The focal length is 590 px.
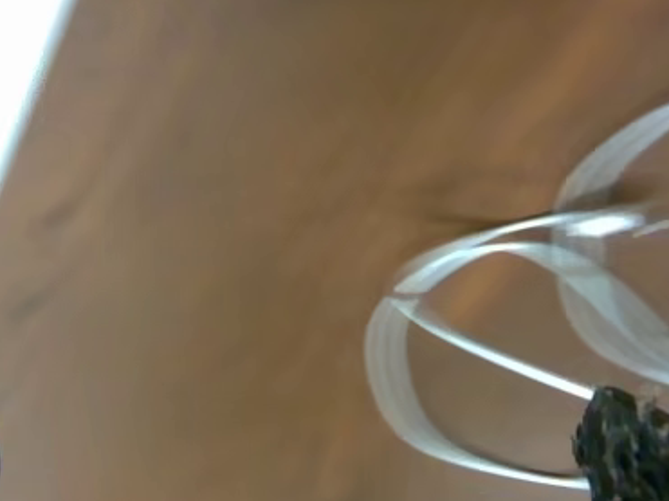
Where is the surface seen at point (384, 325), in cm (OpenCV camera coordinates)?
(2.4, 3.7, 29.3)

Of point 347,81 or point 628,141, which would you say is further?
point 347,81

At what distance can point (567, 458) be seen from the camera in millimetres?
259

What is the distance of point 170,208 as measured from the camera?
0.352 metres

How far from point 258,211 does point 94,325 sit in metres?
0.155

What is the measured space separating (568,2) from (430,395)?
18.2 centimetres

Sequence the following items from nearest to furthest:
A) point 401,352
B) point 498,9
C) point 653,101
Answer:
point 653,101 < point 498,9 < point 401,352

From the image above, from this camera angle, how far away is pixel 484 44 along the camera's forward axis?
0.874 ft

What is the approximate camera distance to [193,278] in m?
0.346

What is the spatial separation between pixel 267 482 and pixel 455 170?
19.9cm

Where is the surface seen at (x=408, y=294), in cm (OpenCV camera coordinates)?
(3.5, 2.1, 28.7)

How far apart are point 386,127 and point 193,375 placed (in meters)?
0.186

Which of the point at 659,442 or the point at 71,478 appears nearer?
the point at 659,442

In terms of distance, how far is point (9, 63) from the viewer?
15.40 inches

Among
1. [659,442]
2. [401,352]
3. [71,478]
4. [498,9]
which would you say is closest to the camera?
[659,442]

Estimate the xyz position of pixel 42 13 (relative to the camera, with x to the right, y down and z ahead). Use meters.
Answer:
(-0.205, -0.167, 0.388)

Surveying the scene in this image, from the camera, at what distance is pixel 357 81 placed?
0.964 ft

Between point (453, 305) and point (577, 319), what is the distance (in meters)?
0.052

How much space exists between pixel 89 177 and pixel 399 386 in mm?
247

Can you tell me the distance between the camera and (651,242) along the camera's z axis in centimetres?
24.3

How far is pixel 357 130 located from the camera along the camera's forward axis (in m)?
0.295

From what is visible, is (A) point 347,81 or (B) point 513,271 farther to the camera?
(A) point 347,81

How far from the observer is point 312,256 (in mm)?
309
